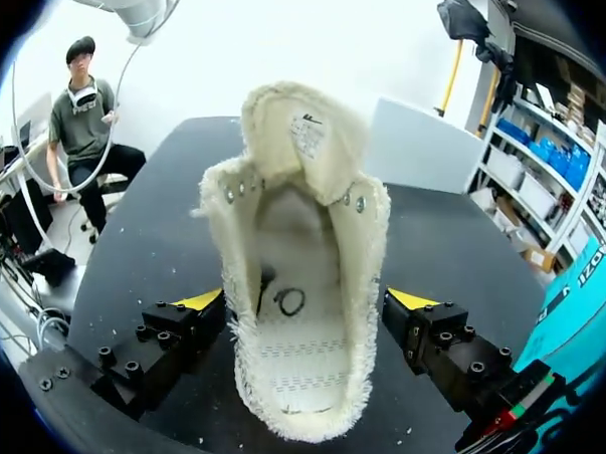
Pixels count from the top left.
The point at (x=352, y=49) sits 111.2 cm from the camera.
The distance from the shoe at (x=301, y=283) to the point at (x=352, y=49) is 166.9 cm.
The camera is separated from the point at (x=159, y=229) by 19.0 cm.
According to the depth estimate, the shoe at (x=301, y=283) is 16.3 cm from the camera.
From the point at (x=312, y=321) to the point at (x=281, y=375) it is 4.4 cm.
